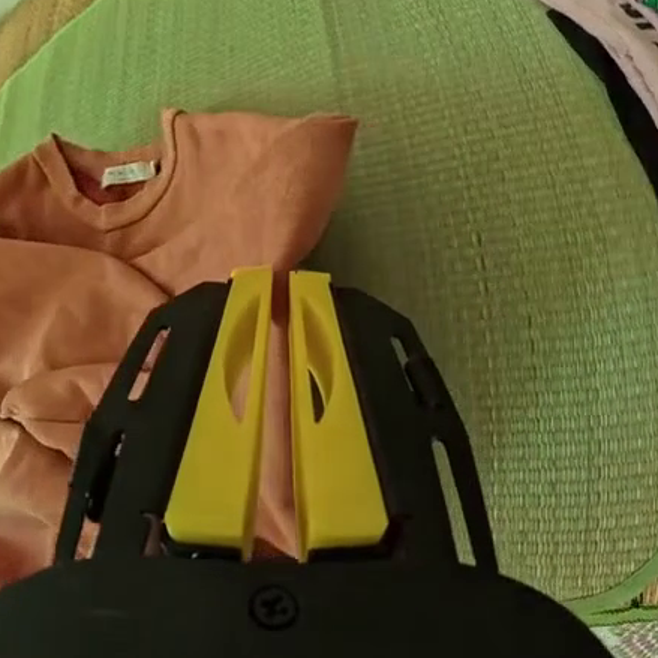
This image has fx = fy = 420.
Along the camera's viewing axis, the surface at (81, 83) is 449 mm out.
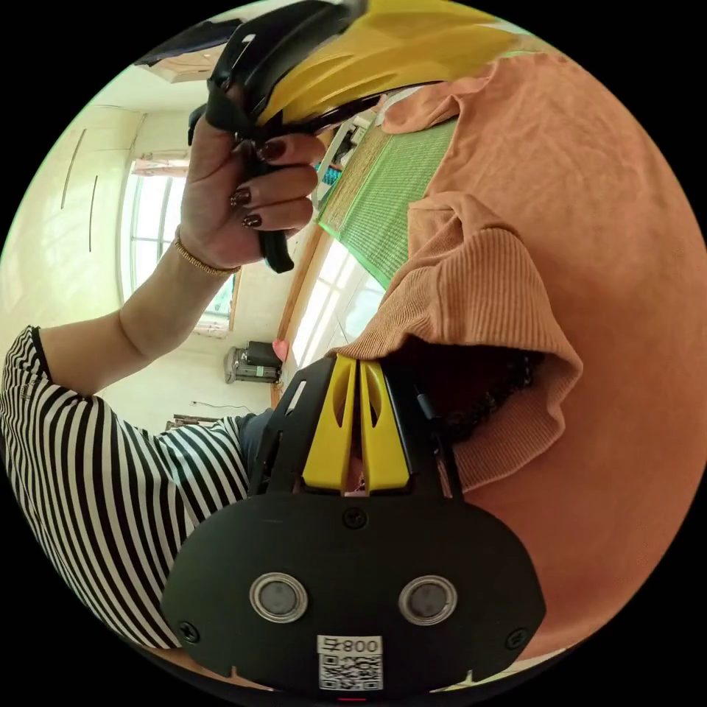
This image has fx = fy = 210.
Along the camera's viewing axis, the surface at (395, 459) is 66 mm out.
